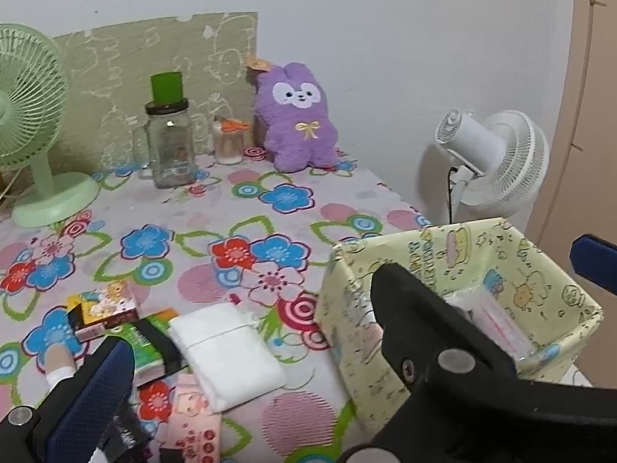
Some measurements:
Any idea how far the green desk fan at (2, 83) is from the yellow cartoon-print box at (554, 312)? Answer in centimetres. ~66.1 cm
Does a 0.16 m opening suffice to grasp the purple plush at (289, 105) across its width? yes
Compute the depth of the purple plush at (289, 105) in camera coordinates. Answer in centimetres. ~61.4 cm
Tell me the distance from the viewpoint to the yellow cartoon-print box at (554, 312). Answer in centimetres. ~25.1 cm
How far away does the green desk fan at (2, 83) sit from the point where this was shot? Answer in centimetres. ~33.0 cm
